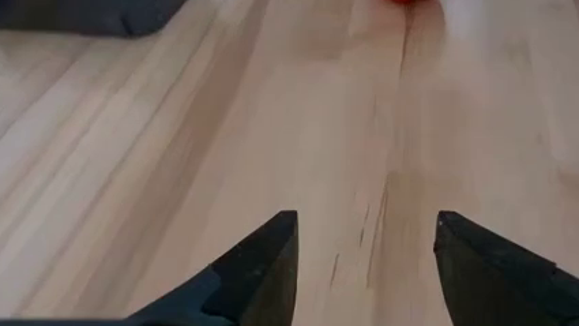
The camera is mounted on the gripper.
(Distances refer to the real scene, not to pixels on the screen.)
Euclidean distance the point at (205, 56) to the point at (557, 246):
0.273 metres.
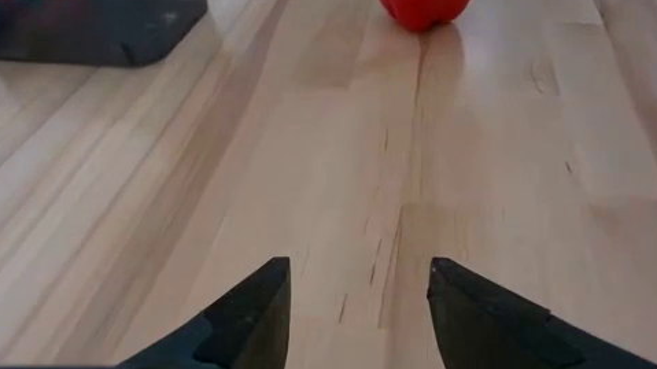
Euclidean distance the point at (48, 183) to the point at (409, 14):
0.280 metres.
